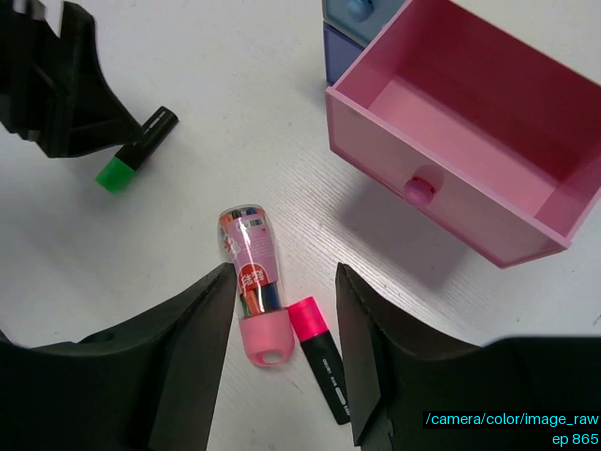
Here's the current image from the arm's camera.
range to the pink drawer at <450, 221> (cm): 24.0
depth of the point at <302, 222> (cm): 35.2
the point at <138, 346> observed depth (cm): 6.8
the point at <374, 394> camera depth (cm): 7.7
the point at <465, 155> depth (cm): 26.6
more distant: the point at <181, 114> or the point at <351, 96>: point at <181, 114>
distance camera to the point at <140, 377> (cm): 6.2
